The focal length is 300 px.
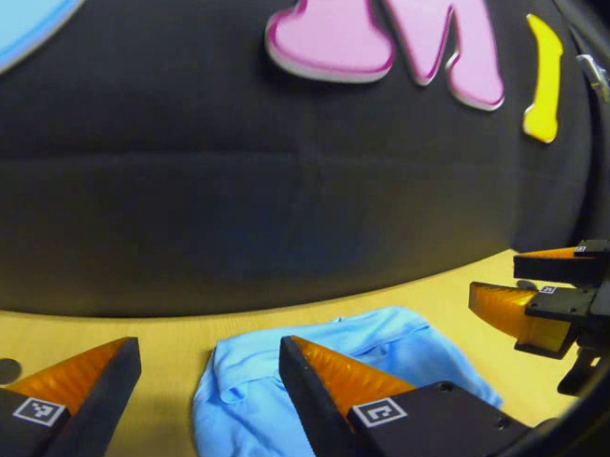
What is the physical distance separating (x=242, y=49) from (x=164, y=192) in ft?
0.429

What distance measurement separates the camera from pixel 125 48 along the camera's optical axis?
12.9 cm

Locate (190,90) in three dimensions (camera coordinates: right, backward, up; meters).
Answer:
(-0.069, -0.165, 0.101)

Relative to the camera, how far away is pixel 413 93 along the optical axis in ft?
0.790

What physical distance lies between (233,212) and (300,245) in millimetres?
89

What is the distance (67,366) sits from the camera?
0.083 meters

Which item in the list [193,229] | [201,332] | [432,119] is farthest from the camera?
[201,332]

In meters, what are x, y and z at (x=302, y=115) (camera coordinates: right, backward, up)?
(0.002, -0.209, 0.093)

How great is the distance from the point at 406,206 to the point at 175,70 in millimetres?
271

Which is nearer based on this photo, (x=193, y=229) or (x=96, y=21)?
(x=96, y=21)

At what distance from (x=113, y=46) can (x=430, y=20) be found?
0.926ft

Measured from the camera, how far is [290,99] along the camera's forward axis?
0.197 metres

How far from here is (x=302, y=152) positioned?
0.229 meters

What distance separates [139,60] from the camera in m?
0.138

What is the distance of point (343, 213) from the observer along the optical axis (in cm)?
29.1

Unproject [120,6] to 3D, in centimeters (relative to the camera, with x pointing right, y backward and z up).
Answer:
(-10.0, -11.0, 15.7)

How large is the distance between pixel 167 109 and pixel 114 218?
10.9 centimetres

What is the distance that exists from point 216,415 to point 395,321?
0.260 m

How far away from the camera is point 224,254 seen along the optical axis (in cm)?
27.6

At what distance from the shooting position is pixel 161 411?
0.217 metres

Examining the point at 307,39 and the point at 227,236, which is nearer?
the point at 307,39

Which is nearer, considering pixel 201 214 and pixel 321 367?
pixel 321 367

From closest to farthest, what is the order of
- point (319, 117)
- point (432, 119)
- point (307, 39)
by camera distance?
point (307, 39), point (319, 117), point (432, 119)
